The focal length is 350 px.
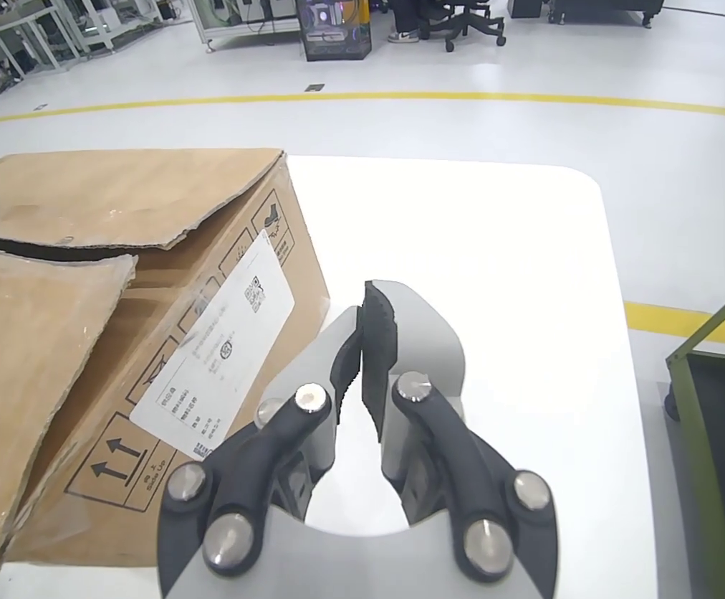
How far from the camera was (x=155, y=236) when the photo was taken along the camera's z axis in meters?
0.165

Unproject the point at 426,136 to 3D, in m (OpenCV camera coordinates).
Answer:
(0.308, -0.812, 1.724)

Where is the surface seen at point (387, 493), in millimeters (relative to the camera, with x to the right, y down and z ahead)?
(16, 138, 239)

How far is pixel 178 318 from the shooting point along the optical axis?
0.542 ft

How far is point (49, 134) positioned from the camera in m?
2.454

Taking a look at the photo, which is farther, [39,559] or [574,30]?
[574,30]

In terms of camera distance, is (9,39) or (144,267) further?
(9,39)

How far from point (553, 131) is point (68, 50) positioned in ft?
17.082

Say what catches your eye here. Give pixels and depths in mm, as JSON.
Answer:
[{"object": "white label", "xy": [214, 359], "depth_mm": 192}]

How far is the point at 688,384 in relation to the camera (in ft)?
2.271

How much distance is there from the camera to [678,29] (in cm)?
234.3

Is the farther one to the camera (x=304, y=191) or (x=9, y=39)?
(x=9, y=39)

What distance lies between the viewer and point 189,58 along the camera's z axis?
305.4 centimetres

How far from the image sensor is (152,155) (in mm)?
243

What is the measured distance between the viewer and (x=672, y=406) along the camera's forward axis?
0.765 metres

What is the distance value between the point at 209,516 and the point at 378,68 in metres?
2.792

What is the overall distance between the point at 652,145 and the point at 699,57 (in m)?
1.366

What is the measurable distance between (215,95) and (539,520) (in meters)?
2.958
